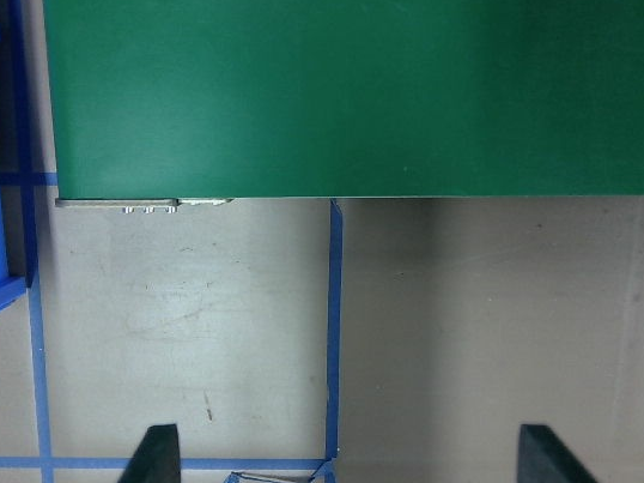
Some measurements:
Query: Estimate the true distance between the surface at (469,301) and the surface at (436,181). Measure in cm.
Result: 13.2cm
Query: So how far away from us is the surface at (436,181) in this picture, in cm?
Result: 36.4cm
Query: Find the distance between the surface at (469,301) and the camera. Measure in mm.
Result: 451mm
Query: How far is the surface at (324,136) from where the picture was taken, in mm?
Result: 358mm
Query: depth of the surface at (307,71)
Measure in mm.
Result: 351mm
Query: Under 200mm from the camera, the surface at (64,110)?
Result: nope
